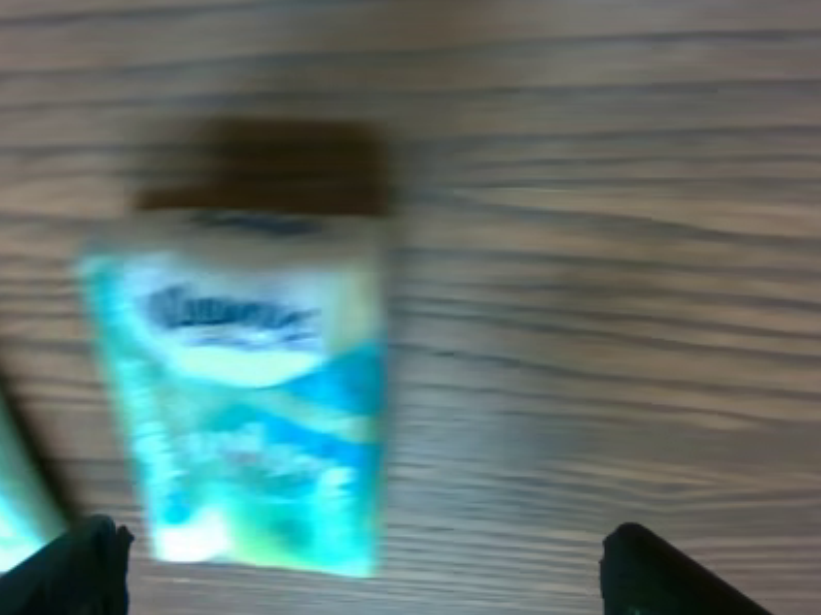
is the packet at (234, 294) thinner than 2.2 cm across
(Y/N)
N
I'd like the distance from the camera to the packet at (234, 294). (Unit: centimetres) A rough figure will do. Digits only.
11
